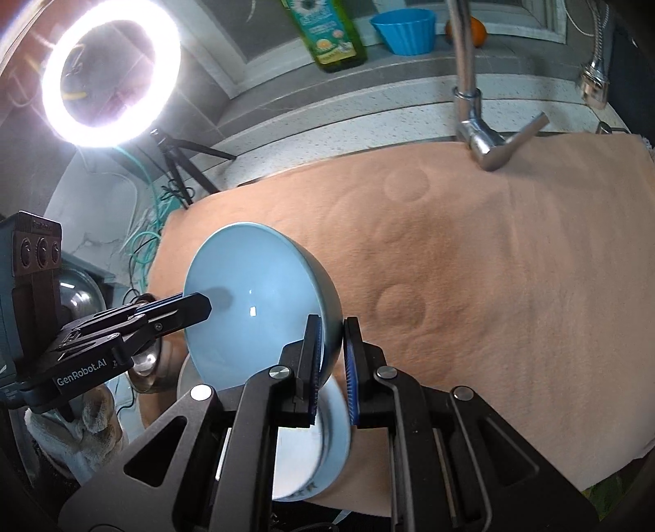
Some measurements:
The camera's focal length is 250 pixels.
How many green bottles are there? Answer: Just one
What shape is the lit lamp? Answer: It is a ring.
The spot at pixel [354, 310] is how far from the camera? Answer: 240 millimetres
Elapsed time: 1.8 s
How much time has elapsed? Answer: 1.8 s
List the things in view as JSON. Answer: ["ring light", "tripod", "blue bowl", "plates", "faucet", "brown mat", "green bottle", "blue cup", "orange round object", "robot grippers", "cables"]
